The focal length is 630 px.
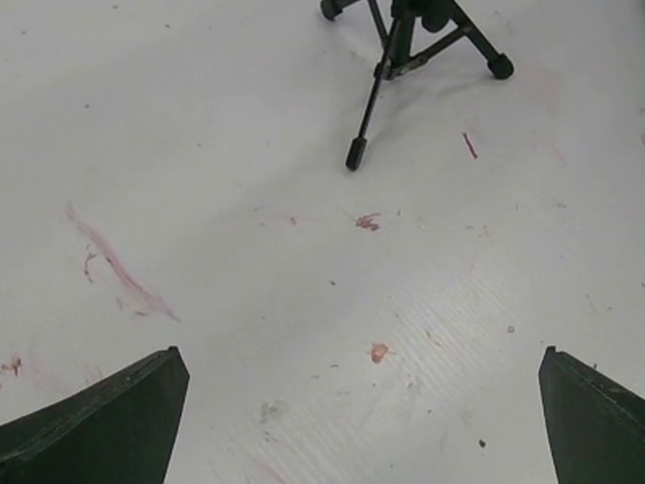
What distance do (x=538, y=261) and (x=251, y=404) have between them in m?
0.209

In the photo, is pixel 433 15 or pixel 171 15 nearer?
pixel 433 15

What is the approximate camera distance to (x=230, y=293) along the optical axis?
0.399 m

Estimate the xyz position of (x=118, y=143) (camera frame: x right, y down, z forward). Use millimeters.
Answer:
(-139, -66, 454)

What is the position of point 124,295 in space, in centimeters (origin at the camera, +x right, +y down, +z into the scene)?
(-12.0, 3.3, 39.7)

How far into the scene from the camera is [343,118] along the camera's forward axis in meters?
0.471

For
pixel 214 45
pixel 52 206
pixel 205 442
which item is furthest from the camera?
pixel 214 45

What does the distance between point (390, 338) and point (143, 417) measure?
0.270 metres

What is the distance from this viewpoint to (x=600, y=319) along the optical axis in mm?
393

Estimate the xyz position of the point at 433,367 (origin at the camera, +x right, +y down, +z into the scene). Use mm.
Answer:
(68, 76, 376)

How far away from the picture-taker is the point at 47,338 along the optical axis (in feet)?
1.255

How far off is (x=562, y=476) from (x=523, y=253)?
30.6cm

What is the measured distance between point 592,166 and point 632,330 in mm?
131

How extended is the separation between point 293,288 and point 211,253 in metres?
0.058

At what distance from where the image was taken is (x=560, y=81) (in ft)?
1.628

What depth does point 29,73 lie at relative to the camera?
0.484 m

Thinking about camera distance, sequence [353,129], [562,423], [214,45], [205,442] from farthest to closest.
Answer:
[214,45]
[353,129]
[205,442]
[562,423]

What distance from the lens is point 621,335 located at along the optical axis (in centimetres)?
38.8

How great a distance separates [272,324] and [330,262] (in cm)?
5.5

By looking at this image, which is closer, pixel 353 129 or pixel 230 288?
pixel 230 288

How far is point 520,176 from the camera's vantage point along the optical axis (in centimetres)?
44.9

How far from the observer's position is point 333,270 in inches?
16.05

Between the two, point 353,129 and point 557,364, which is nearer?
point 557,364
